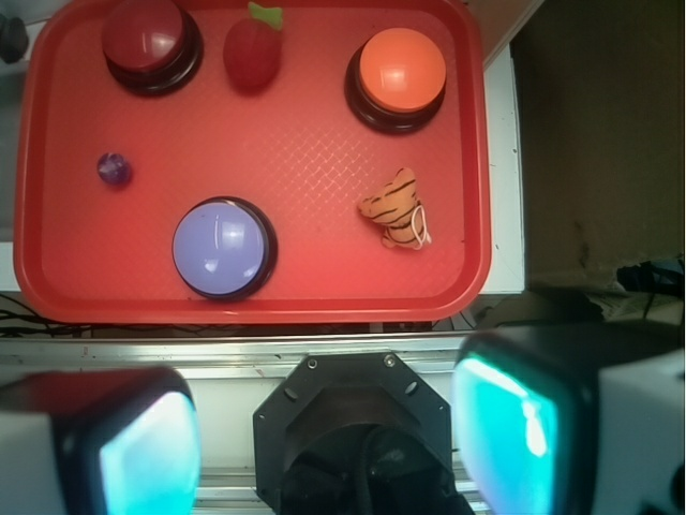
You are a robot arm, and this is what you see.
I'm checking: the ball at 114,167 further than 20 cm from the camera?
yep

The surface at 351,175 is how far from the camera?
30.0 cm

What distance is the purple button at 220,247 from the camera at?
26.2 cm

How far are the purple button at 220,247 and the ball at 114,167 from each other?
11.2 cm

Please determine how far apart the surface at 351,175 and the surface at 546,17 are.
22.6 cm

depth from camera for the surface at 225,374
28.1 cm

